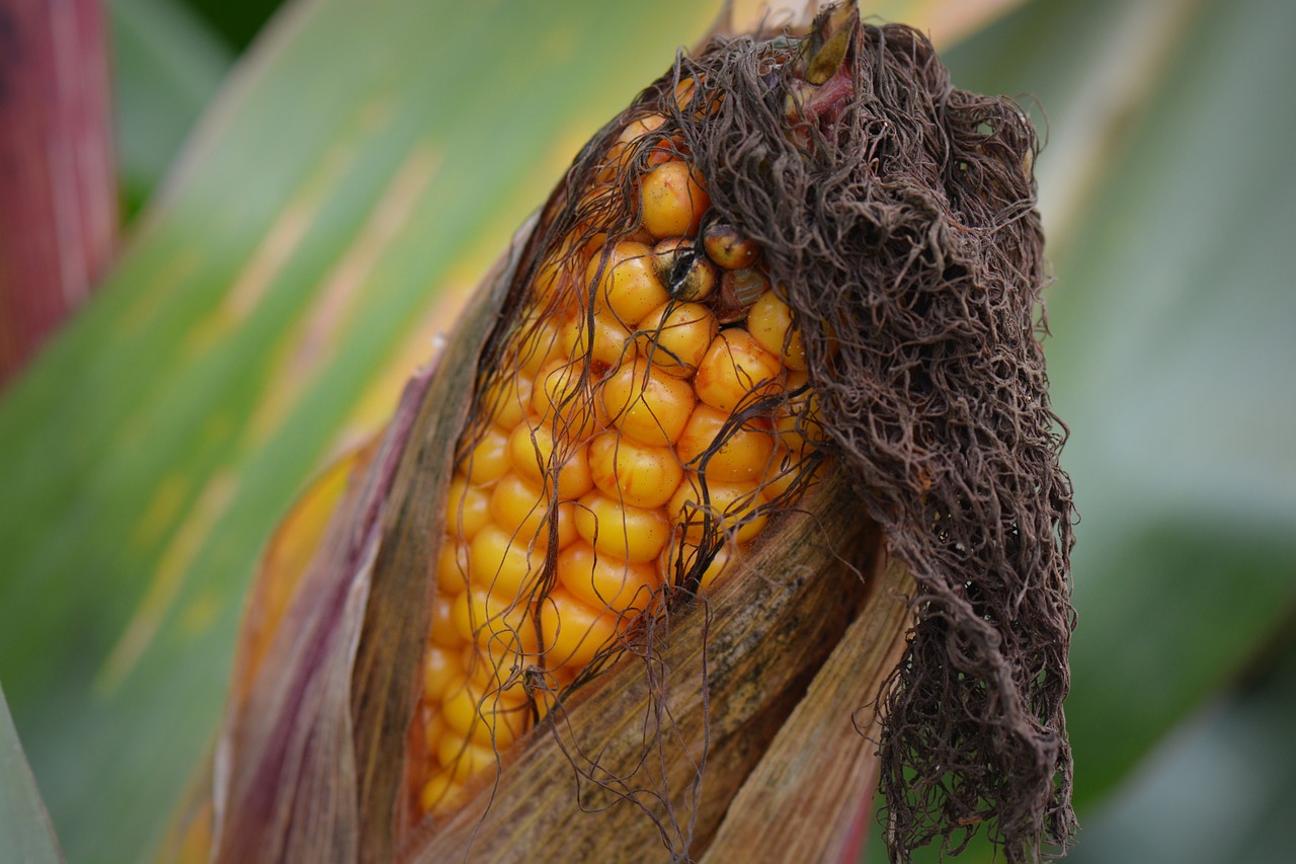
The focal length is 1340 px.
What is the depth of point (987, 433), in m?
0.128
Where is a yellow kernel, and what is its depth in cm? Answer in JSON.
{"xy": [606, 578], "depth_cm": 13.6}
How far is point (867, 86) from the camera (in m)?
0.132
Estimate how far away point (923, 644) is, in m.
0.131
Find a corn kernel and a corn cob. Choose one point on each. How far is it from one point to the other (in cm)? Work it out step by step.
Corn kernel: at (647, 403), depth ≈ 13.1 cm
Corn cob: at (604, 454), depth ≈ 13.4 cm
Offset across the image ≈ 0.7 cm
Depth offset = 13.4 - 13.1 = 0.3 cm
Distance = √(offset across the image² + depth offset²) = √(0.7² + 0.3²) = 0.8 cm
